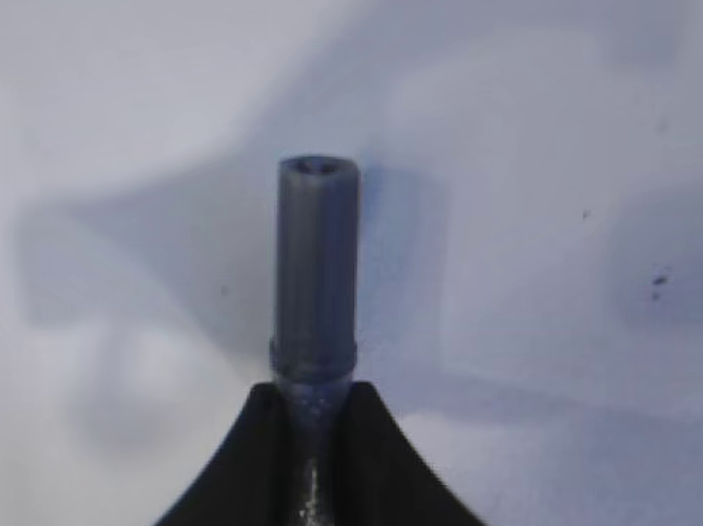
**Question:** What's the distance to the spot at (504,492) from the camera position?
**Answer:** ~6 in.

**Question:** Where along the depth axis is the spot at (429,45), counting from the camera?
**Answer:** ~4 in.

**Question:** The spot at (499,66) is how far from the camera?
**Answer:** ~4 in.

